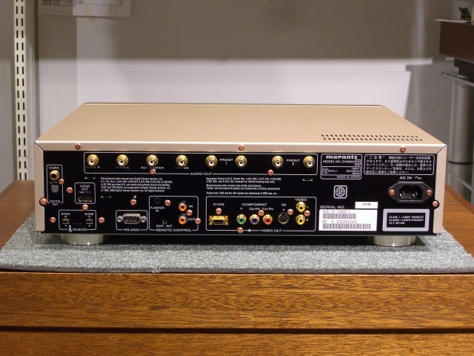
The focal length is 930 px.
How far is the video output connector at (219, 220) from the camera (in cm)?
100.3
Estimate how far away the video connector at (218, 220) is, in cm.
100.3
